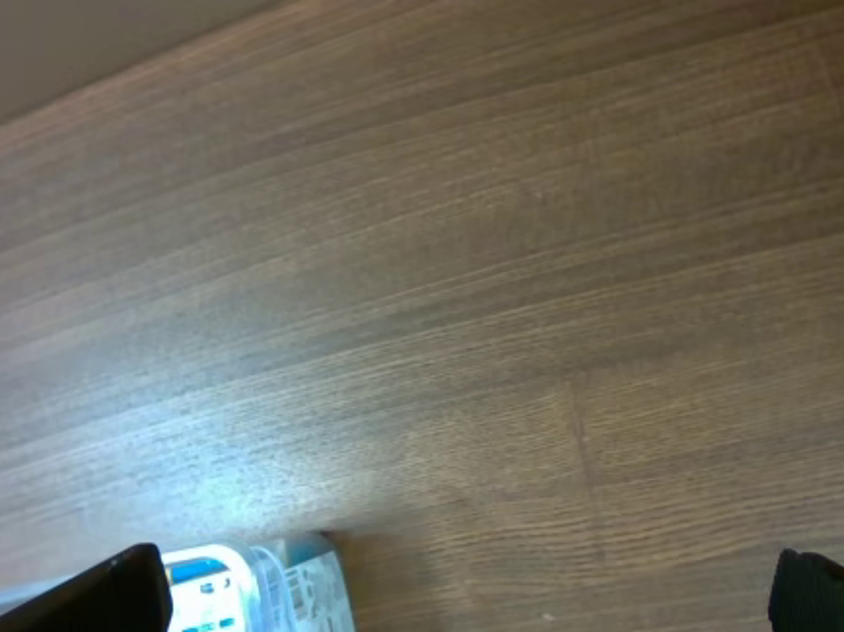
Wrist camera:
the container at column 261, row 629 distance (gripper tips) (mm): 217
